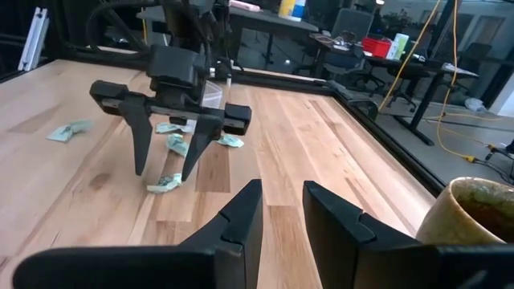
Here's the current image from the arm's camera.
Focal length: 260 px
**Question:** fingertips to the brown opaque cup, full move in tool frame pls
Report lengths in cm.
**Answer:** 13.3 cm right, 5.5 cm down and 5.4 cm forward

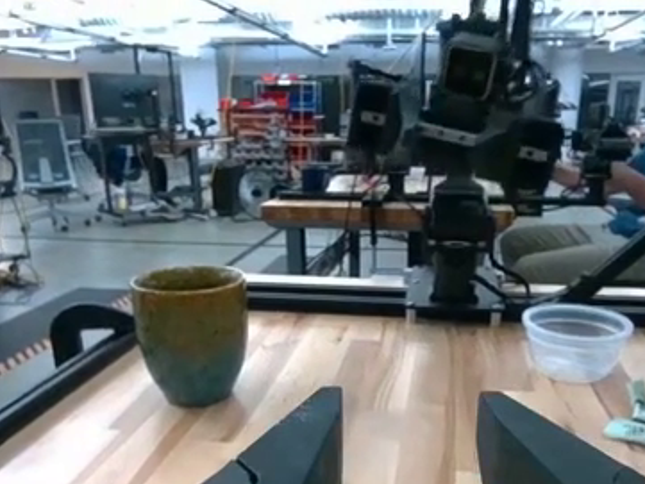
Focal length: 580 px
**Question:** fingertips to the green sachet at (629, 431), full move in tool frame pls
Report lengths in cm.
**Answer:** 21.1 cm right, 19.7 cm down and 32.8 cm forward

